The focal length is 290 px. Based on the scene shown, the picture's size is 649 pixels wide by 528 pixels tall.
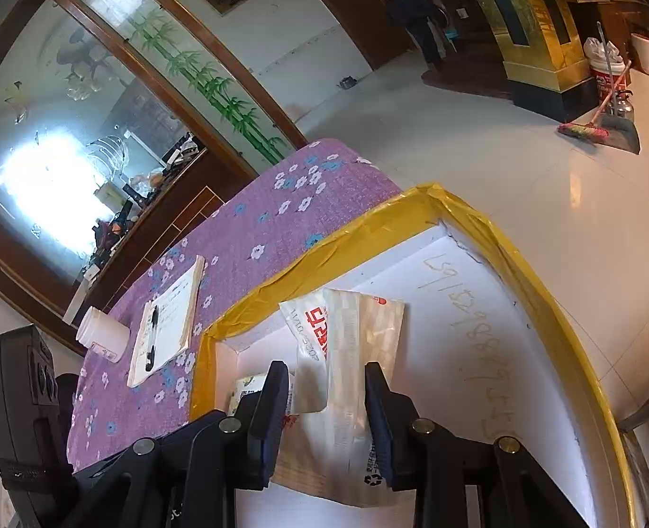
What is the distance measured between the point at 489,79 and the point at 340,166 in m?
2.213

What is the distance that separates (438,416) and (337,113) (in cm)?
361.1

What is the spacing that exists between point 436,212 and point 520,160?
1.471m

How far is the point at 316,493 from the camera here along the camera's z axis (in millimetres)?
93

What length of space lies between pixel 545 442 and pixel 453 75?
2.862 metres

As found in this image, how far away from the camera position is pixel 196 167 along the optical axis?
3.185ft

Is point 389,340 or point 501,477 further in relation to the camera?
point 389,340

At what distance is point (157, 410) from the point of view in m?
0.281

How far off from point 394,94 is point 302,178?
2900 millimetres

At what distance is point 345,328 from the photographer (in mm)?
131

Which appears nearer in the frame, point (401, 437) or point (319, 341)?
point (401, 437)

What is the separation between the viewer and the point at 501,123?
56.43 inches

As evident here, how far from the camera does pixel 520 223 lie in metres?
1.001

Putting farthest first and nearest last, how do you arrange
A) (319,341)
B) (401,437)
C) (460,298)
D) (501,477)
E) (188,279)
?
(188,279)
(460,298)
(319,341)
(401,437)
(501,477)

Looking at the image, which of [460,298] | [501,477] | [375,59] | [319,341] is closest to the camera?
[501,477]

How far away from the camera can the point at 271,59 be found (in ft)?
10.920

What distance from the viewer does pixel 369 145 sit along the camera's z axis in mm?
2165

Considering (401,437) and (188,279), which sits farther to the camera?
(188,279)

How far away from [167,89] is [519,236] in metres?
1.438

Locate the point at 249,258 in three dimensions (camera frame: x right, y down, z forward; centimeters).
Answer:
(-9.6, -0.8, 36.4)

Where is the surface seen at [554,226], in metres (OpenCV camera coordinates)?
(0.916, -0.177, 0.887)

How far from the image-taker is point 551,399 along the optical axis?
9.0 cm

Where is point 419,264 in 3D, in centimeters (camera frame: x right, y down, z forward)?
(6.2, 0.0, 18.4)
